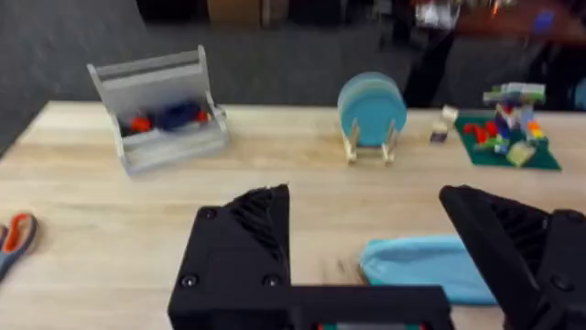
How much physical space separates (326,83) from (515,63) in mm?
1562

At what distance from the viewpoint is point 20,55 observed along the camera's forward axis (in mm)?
2638

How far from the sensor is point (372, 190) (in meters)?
0.561

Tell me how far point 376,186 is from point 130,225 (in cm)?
39.5

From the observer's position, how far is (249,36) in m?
2.947

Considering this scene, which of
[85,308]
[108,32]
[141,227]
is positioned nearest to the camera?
[85,308]

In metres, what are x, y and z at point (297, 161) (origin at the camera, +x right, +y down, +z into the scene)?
(0.012, -0.012, 0.604)

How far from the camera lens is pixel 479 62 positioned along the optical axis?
2.639 metres

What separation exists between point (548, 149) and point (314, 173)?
462 mm

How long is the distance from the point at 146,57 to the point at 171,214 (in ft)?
8.284

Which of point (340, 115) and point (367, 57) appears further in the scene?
point (367, 57)

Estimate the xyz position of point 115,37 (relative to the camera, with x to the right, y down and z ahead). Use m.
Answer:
(-1.509, -1.133, 2.883)

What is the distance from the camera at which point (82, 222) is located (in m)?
0.499

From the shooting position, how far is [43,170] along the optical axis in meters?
0.569

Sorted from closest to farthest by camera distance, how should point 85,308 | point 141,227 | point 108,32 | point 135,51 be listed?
point 85,308 → point 141,227 → point 135,51 → point 108,32

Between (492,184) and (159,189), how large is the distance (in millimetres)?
565

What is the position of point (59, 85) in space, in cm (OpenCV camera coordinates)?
(-164.0, -58.5, 236.3)

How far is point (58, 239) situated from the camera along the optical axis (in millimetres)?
478

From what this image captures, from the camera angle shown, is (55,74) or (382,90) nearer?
(382,90)

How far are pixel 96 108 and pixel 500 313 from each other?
30.96 inches

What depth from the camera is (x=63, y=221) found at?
499 mm

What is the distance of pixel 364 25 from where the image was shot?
3178 millimetres

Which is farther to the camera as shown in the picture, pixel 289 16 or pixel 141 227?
pixel 289 16
